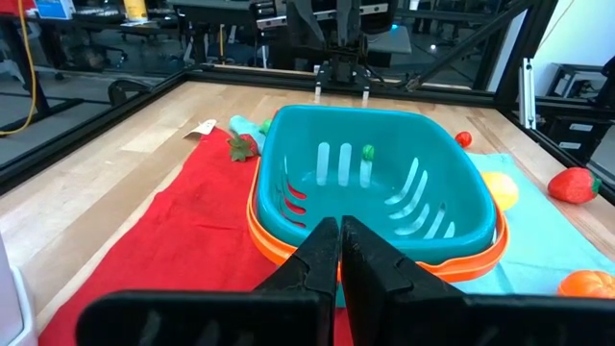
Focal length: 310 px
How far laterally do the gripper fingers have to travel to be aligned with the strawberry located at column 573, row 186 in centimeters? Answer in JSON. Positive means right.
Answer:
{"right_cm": 30.5}
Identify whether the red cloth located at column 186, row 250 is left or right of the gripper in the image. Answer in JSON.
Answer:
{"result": "left"}
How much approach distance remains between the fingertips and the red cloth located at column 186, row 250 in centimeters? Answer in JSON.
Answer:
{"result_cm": 13.5}
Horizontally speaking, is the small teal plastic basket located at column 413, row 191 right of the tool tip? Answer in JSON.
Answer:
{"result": true}
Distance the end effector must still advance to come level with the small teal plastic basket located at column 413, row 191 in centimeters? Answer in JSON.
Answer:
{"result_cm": 21.0}
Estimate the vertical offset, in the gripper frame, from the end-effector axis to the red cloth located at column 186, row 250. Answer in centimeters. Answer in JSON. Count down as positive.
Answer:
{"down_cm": 9.7}
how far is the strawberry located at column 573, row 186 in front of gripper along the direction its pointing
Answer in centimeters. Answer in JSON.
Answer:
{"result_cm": 24.8}
